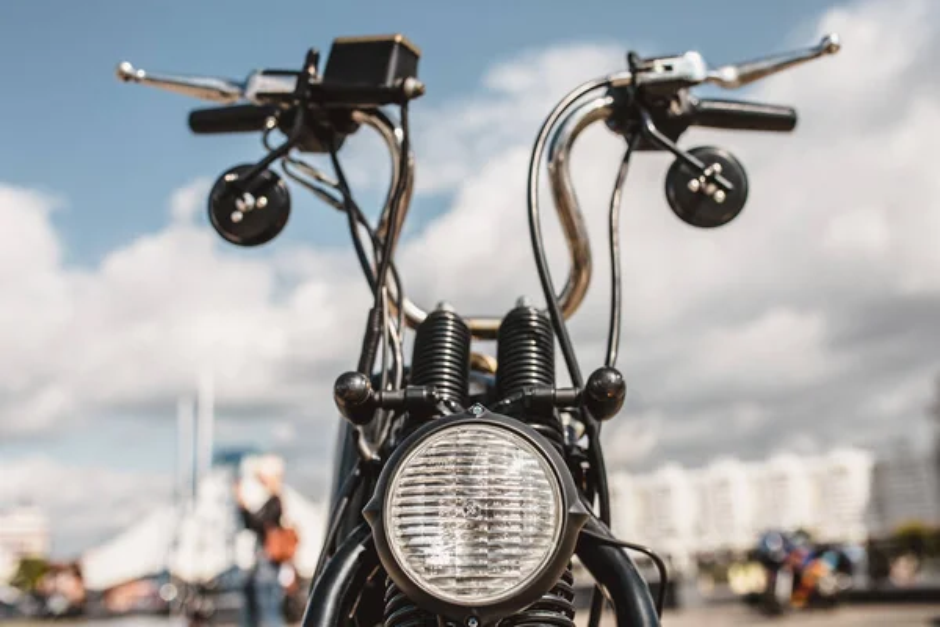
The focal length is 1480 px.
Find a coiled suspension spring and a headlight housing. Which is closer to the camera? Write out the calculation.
Coiled suspension spring: pixel (528, 362), depth ≈ 126.7 cm
Headlight housing: pixel (475, 516), depth ≈ 108.3 cm
Comparison: 108.3 < 126.7
Closer: headlight housing
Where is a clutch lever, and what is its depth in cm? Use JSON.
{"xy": [216, 85], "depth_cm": 151.5}
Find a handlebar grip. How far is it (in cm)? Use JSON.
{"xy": [743, 115], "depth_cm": 152.7}
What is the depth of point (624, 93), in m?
1.486
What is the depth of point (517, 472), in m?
1.089
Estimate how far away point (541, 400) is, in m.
1.190
